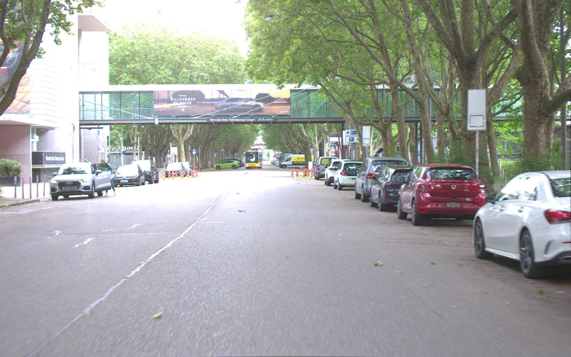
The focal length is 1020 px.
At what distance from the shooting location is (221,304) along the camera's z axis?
433 inches

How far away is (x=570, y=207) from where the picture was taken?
42.5 feet

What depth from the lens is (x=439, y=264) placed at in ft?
50.8

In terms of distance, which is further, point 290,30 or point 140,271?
point 290,30

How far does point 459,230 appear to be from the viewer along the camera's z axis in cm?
2333

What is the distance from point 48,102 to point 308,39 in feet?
105

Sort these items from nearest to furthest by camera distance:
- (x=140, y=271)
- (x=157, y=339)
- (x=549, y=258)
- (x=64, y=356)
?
(x=64, y=356) < (x=157, y=339) < (x=549, y=258) < (x=140, y=271)

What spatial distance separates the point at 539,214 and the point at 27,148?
6512 cm

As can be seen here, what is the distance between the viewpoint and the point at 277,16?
53.3 metres

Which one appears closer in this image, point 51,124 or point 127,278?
point 127,278

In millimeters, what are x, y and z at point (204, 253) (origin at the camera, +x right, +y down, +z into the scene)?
(-1297, 1290, 16778)

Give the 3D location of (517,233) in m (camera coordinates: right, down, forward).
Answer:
(3.31, 0.83, 14.43)

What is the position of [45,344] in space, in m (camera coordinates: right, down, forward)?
(-1.98, 1.40, 8.47)

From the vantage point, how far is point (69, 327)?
9329 millimetres

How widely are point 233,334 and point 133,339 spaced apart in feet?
2.86

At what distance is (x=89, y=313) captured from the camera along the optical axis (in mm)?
10169

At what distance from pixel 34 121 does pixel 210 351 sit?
63897mm

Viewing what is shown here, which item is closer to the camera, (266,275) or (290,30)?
(266,275)

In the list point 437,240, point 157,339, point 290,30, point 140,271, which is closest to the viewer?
point 157,339

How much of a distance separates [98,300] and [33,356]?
3235mm

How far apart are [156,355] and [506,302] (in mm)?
4977

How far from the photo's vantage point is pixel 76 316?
33.3 ft

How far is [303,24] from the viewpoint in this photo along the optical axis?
188 ft
